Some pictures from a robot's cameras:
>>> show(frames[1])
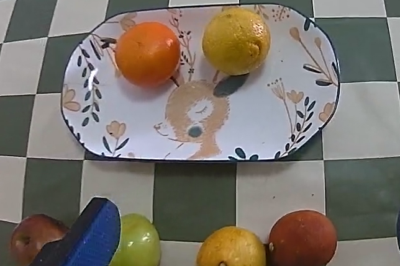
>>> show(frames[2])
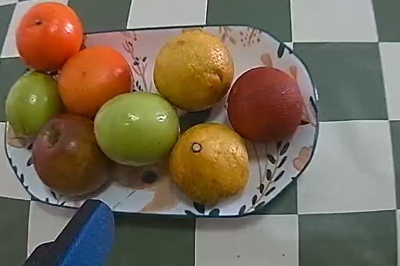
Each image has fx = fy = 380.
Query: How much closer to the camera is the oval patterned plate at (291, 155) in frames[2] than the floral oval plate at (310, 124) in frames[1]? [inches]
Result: 2.0 inches
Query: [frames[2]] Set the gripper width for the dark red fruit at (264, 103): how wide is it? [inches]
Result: 2.1 inches
